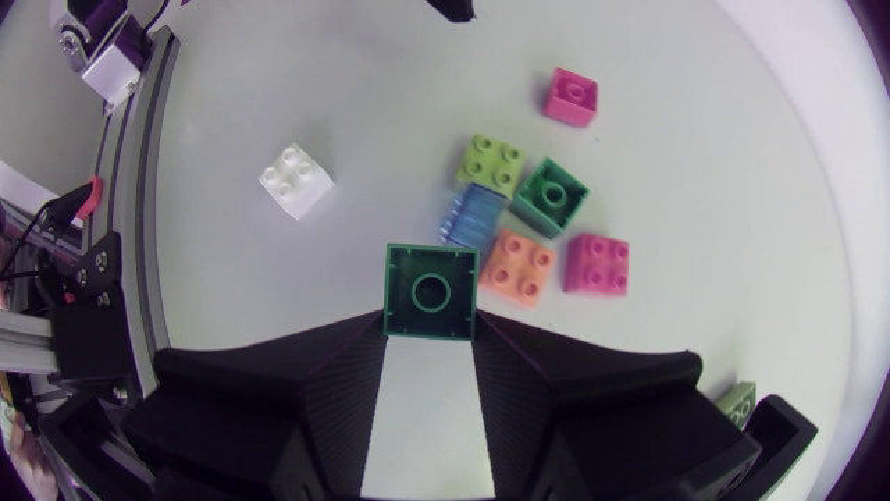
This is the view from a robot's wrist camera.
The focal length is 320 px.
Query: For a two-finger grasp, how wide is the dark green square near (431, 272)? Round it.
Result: 0.03 m
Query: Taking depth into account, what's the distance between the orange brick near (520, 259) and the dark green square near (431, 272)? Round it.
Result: 0.06 m
